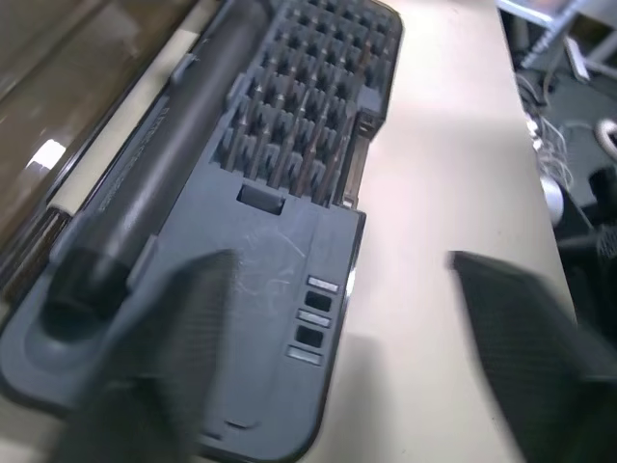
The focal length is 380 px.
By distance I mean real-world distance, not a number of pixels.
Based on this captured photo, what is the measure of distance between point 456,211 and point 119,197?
130 mm

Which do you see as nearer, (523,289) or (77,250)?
(523,289)

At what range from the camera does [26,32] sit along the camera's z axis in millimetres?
135

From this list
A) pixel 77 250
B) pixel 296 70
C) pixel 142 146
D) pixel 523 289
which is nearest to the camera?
pixel 523 289

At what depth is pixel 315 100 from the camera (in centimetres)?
14.9

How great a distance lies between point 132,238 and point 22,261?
1.29 inches

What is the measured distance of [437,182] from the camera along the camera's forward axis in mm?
167

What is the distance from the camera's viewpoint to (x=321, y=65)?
0.159 m

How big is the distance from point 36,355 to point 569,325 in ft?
0.375

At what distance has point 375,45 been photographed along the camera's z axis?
6.83 inches

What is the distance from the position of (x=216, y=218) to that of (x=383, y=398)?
0.251 ft

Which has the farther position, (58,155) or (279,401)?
(58,155)

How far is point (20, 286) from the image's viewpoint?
0.335 ft

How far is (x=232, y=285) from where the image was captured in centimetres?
10.7

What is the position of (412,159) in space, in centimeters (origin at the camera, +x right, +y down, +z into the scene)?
(4.6, -3.3, 16.9)

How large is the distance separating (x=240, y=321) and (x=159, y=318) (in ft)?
0.129

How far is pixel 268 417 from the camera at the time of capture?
3.79 inches

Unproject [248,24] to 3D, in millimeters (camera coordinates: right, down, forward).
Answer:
(-25, -87, 157)

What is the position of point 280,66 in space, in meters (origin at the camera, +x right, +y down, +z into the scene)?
(-0.012, -0.069, 0.155)

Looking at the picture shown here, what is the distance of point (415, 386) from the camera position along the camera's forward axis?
123mm

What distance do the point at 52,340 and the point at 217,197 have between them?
0.194 feet

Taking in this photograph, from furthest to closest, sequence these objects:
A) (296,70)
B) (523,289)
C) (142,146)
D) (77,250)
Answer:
(296,70)
(142,146)
(77,250)
(523,289)

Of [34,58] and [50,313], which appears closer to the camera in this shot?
[50,313]
